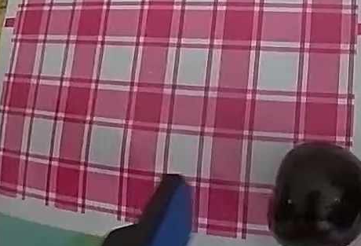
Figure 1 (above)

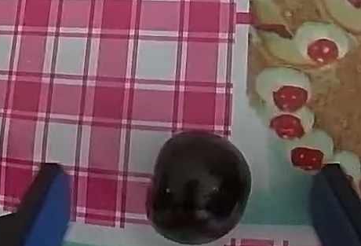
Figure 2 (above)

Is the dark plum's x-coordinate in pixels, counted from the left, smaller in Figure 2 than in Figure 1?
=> yes
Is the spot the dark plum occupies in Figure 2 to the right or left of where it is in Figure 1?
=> left
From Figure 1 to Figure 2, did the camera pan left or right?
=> right
